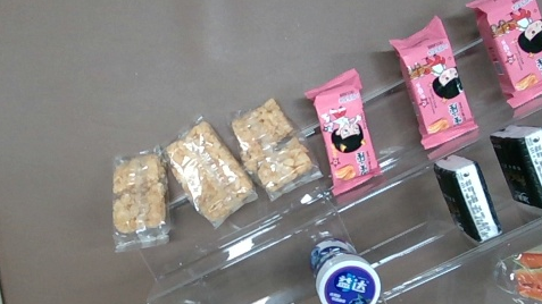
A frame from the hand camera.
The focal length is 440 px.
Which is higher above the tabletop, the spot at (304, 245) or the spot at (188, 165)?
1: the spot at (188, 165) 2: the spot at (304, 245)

2: the spot at (304, 245)

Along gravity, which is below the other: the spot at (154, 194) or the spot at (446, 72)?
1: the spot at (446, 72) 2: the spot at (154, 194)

2: the spot at (154, 194)

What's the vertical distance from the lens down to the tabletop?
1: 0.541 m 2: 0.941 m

1: 0.541 m

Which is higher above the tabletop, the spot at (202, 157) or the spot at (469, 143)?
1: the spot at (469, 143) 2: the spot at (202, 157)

1: the spot at (469, 143)

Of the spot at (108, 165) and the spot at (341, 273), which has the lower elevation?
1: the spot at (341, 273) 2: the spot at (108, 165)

2: the spot at (108, 165)

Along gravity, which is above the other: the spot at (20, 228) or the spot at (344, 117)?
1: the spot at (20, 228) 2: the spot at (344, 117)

2: the spot at (344, 117)

